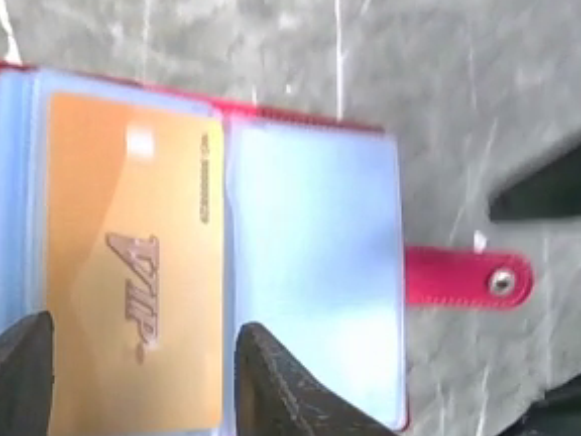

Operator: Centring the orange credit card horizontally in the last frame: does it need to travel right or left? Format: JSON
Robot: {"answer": "right"}
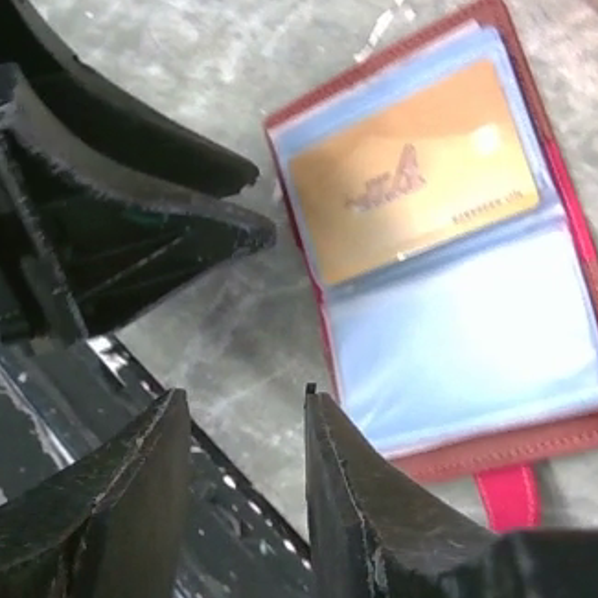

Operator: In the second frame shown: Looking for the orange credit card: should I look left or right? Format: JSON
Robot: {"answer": "right"}
